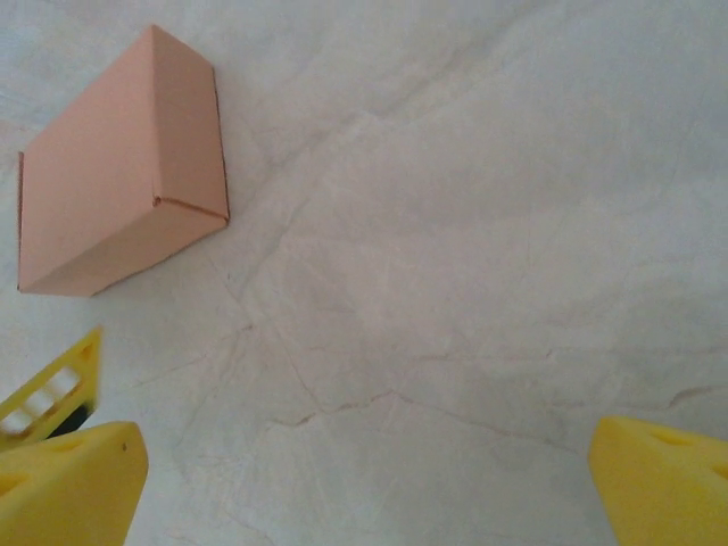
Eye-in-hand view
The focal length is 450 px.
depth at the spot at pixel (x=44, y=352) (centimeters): 33.6
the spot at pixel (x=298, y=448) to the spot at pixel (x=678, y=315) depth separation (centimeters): 6.8
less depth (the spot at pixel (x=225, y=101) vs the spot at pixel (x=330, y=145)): spot at pixel (x=330, y=145)
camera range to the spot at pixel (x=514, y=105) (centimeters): 16.2
